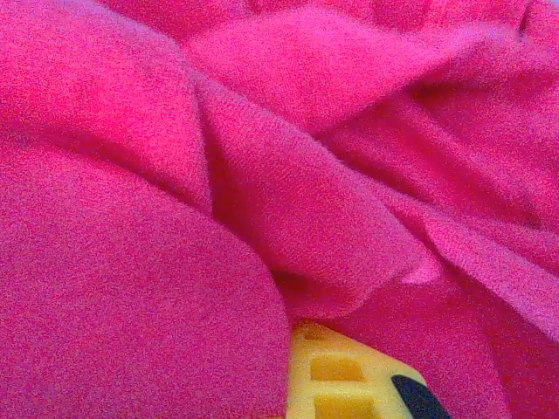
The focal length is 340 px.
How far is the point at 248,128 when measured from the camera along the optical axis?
63 mm

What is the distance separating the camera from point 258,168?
6.5 centimetres

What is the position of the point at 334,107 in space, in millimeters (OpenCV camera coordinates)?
(14, -27, 92)

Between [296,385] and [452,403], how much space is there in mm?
41

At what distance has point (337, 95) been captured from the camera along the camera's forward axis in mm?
92

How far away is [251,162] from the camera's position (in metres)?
0.064

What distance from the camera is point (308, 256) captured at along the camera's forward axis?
7.0cm

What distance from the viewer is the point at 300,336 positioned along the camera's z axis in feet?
0.256

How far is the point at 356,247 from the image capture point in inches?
2.82

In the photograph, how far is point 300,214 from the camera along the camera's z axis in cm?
6.9

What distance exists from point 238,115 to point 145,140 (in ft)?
0.057

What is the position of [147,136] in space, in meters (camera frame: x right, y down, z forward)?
(-0.023, -0.012, 0.058)

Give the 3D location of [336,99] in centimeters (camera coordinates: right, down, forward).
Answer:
(1.5, -3.0, 9.2)

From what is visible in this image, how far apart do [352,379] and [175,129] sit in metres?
0.059

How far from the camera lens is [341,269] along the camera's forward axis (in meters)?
0.071
